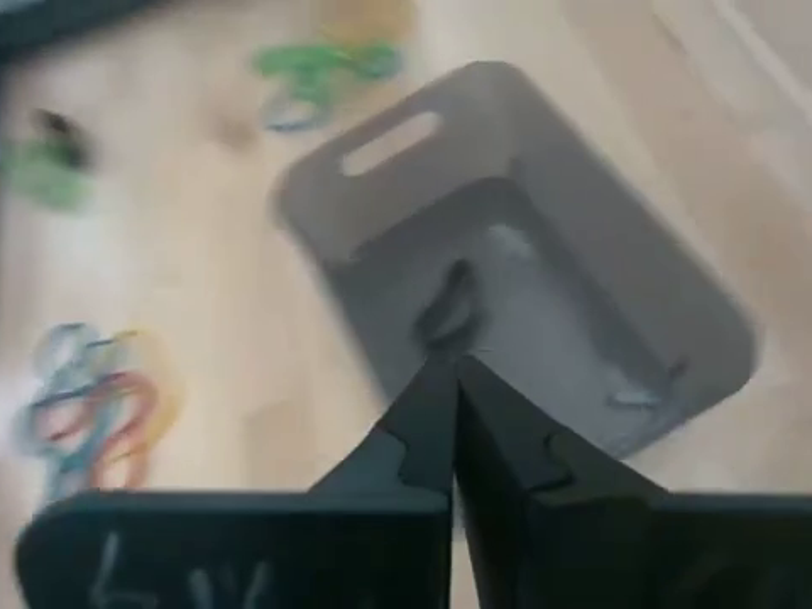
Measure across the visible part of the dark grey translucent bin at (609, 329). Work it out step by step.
Actual size ≈ 20.3 cm
Opposite edges: (411, 97), (624, 455)
Size in pixels = √((624 - 411)² + (455 - 97)²) = 417 px
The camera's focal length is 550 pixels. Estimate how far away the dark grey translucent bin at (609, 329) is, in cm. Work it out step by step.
Distance = focal length × actual size / size in pixels = 550 × 20.3 / 417 = 26.8 cm
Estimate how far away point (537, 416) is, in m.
0.080
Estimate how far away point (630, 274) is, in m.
0.295
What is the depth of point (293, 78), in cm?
42.6
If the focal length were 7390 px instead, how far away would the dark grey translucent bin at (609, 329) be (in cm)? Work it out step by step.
Distance = focal length × actual size / size in pixels = 7390 × 20.3 / 417 = 359.8 cm
